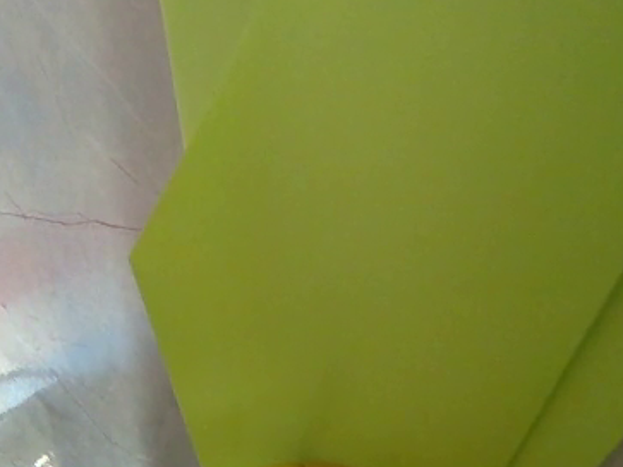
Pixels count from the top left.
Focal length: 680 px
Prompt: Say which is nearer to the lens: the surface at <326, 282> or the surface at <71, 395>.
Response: surface at <326, 282>

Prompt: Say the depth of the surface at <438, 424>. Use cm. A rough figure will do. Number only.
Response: 7

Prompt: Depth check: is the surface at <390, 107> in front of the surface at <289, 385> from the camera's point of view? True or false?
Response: true

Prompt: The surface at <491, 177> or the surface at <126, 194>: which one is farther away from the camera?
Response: surface at <126, 194>

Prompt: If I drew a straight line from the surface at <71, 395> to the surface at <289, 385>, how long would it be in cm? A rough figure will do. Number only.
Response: 8

